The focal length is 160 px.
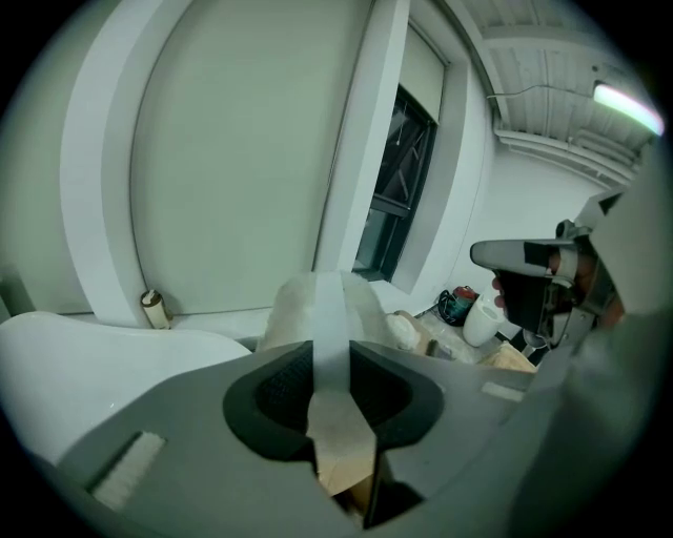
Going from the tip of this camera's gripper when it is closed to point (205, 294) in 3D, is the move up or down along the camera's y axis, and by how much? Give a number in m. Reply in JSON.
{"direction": "down", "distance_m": 0.067}

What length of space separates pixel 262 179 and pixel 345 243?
40.4cm

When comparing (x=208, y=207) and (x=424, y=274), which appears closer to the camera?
(x=208, y=207)

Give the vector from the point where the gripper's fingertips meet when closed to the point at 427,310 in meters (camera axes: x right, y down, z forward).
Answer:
(1.187, 0.497, 1.692)

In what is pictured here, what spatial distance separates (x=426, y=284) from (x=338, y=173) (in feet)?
4.26

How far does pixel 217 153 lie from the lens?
1.298 ft

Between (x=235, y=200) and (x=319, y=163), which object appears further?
(x=319, y=163)

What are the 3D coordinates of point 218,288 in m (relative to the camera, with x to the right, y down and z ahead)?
(-0.500, 0.093, 0.604)

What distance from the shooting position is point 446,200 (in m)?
0.96

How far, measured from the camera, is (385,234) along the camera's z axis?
1.41 m

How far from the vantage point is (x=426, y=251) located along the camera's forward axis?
1137 mm

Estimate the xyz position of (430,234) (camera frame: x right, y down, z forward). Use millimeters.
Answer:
(750, -248, 1097)

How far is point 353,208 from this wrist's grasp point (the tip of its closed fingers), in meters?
0.55

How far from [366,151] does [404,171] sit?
905 mm

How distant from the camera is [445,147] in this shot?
34.50 inches

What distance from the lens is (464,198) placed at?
1100 mm

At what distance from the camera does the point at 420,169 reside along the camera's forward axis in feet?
3.46

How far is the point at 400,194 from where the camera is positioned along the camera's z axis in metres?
1.22

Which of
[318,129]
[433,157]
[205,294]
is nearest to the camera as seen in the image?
[318,129]

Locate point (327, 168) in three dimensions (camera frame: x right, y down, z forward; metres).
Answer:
(-0.023, -0.430, 0.628)

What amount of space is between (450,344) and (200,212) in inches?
88.30

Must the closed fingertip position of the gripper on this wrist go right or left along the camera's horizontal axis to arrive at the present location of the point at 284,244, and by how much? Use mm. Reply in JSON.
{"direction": "left", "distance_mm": 224}

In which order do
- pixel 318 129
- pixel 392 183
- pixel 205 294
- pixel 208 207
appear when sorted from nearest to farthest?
pixel 208 207, pixel 318 129, pixel 205 294, pixel 392 183

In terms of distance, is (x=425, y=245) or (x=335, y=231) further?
(x=425, y=245)

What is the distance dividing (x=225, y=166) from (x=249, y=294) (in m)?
0.55

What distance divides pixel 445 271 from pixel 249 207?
191.2 cm

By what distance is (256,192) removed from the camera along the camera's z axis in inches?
20.85
